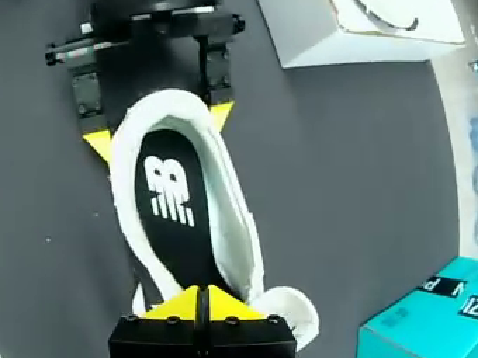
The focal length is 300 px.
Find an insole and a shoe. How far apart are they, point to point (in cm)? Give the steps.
Insole: pixel (169, 184), depth ≈ 22.9 cm
Shoe: pixel (184, 219), depth ≈ 23.5 cm
Offset across the image ≈ 3.0 cm
Depth offset = 23.5 - 22.9 = 0.6 cm
Straight-line distance = √(offset across the image² + depth offset²) = √(3.0² + 0.6²) = 3.1 cm
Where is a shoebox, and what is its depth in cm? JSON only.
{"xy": [429, 357], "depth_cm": 21.3}
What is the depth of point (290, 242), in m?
0.300
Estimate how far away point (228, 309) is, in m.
0.095
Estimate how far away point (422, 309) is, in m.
0.302
